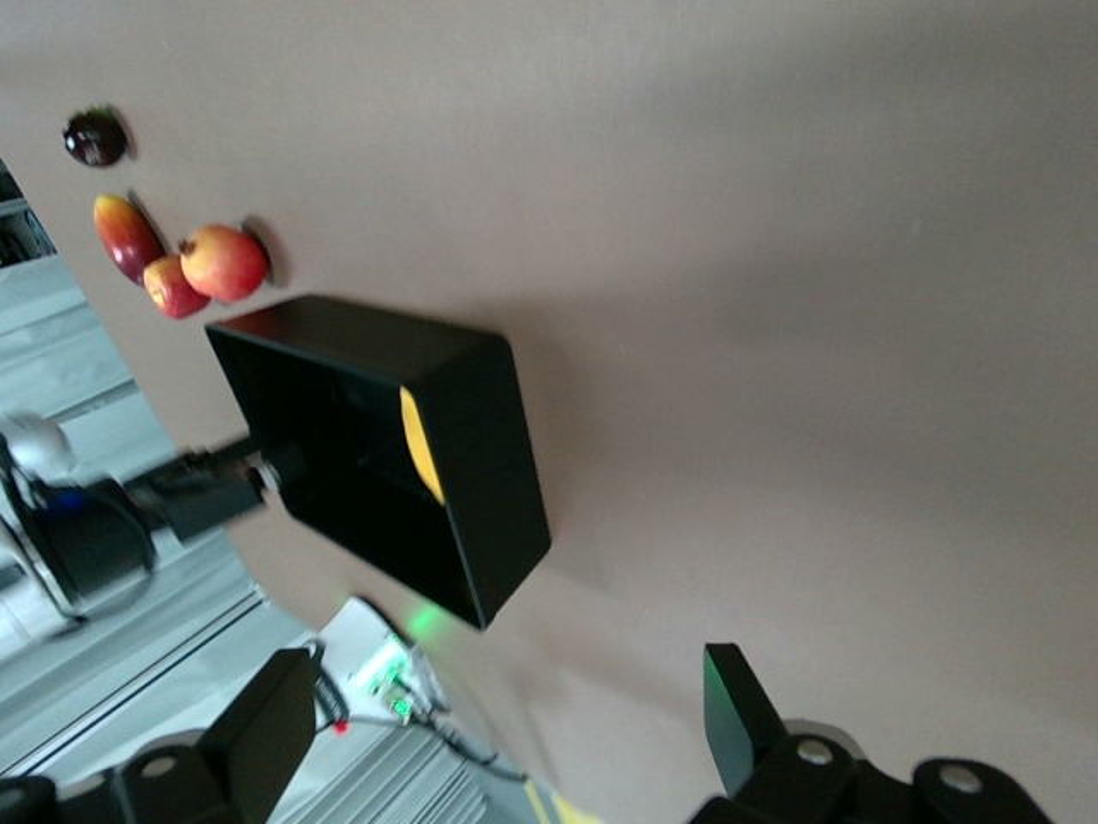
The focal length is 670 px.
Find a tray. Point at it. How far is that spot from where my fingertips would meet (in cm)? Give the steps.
Where the fingertips would meet: at (509, 656), depth ≈ 16.4 cm
Tray: at (386, 457), depth ≈ 73.3 cm
Ahead = object depth - fingertip depth = 73.3 - 16.4 = 56.9 cm
Right of the fingertips ≈ -17.3 cm
Down from the fingertips ≈ -1.3 cm
Straight-line distance = √(ahead² + right² + down²) = √(56.9² + (-17.3)² + (-1.3)²) = 59.5 cm
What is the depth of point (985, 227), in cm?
27.2
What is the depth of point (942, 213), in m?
0.280
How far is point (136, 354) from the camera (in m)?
1.223
